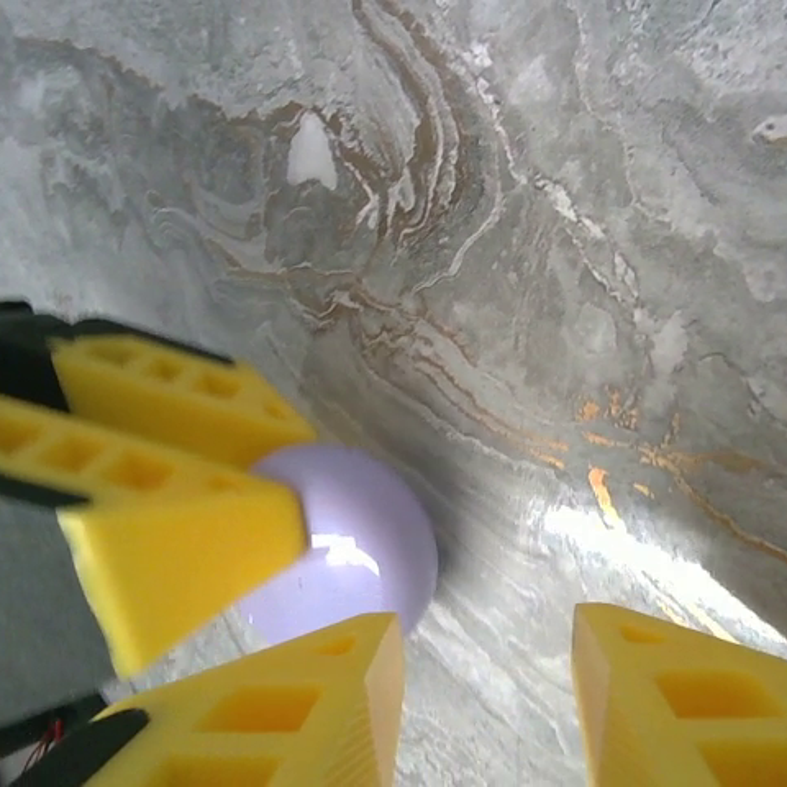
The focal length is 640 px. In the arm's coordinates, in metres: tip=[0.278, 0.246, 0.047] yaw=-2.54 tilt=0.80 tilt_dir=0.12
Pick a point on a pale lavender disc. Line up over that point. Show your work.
Pale lavender disc: at (369, 561)
Spot straight below the gripper: (602, 573)
Gap right in the picture ≈ -0.039 m
Gap up in the picture ≈ -0.001 m
Picture right, in the arm's axes = (cos(yaw), sin(yaw)) = (cos(-2.54), sin(-2.54)) = (-0.824, -0.566)
Picture up, in the arm's axes = (-sin(yaw), cos(yaw)) = (0.566, -0.824)
Move = gap right × picture right + gap up × picture up = -0.039 × (-0.824, -0.566) + (-0.001) × (0.566, -0.824) = (0.032, 0.023) m
Target = tip + move = (0.278, 0.246) + (0.032, 0.023) = (0.310, 0.269) m
Length of the move = √(0.032² + 0.023²) = 0.039 m
Lined up already (within 0.02 m)? 0.039 ≥ 0.02, so no
